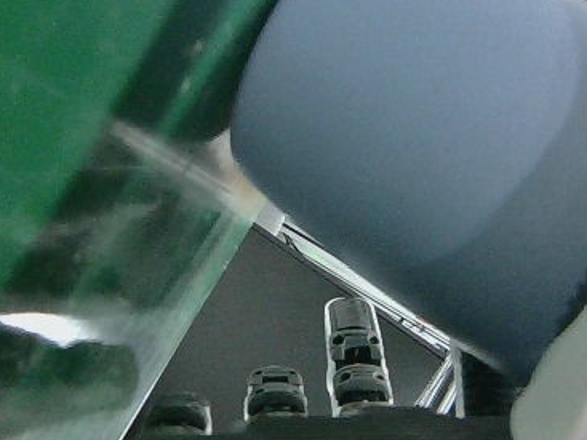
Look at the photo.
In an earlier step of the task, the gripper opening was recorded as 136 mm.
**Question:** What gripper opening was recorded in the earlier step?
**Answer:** The recorded gripper opening was 136 mm.

**Question:** Please report the distance between the lens and the spot seen at [439, 140].
**Answer:** ~122 mm

**Question:** If I'm looking through this camera, how far away is the spot at pixel [456, 132]?
**Answer:** ~121 mm

**Question:** Which lies at the greater depth: the spot at pixel [34, 429] or the spot at pixel [35, 335]?
**Answer:** The spot at pixel [34, 429]

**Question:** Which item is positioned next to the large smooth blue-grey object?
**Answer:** A green, partly transparent and shiny item is next to the large blue-grey object, on its left.

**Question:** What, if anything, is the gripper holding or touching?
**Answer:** Cannot be determined clearly

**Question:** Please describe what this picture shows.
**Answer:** The picture is a close-up view of a large smooth blue-grey rounded object and a shiny green, partly transparent item, with a dark grey surface and several small dark and clear shapes towards the bottom.

**Question:** Between the spot at pixel [359, 178] and the spot seen at [439, 140], what's the distance?
**Answer:** ~18 mm

